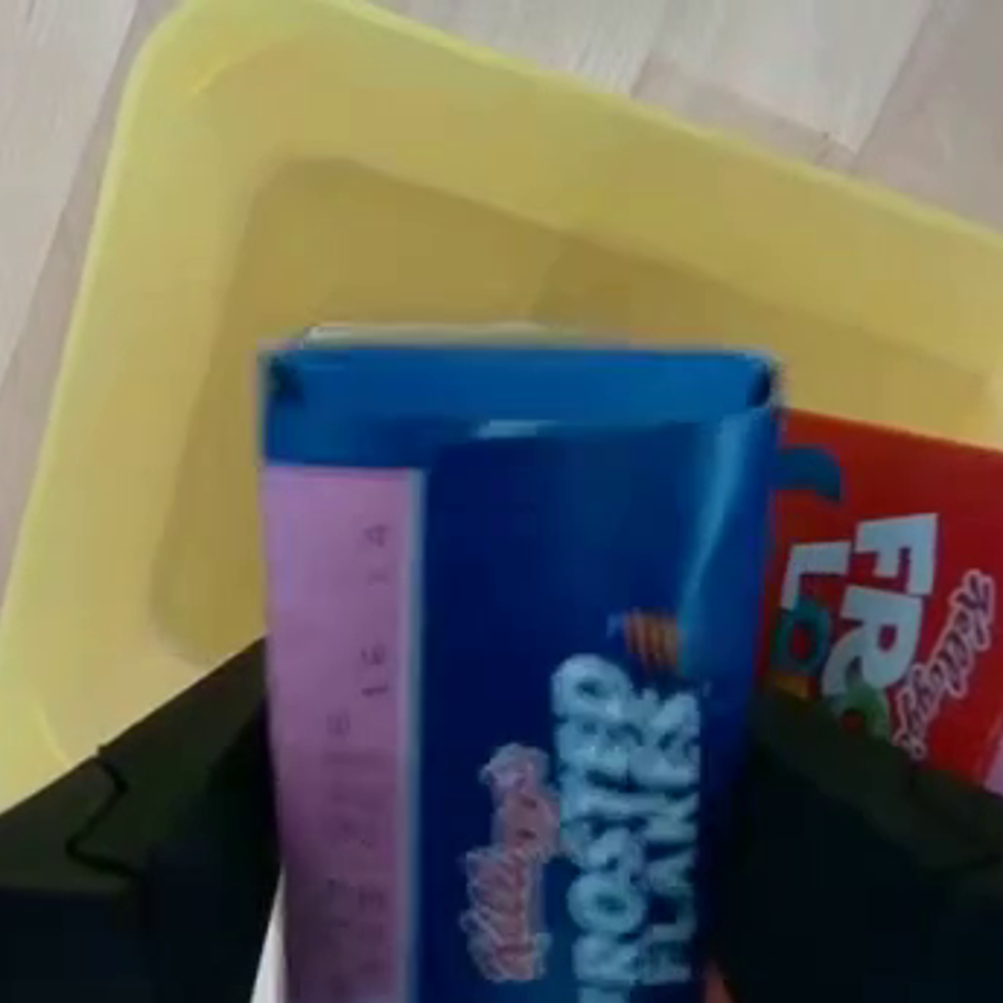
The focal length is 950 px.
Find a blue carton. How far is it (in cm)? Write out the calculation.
Pixel: (517, 672)
Endpoints: (272, 693), (747, 693)
Span in the image = 747 - 272 = 475 px
True span ≈ 3.8 cm
Depth = focal length · true span / span in the image = 950 · 3.8 / 475 = 7.6 cm
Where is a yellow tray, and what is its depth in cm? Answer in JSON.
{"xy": [336, 263], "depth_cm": 18.9}
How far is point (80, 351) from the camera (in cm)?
19.1
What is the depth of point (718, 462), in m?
0.070
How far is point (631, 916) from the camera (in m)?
0.075
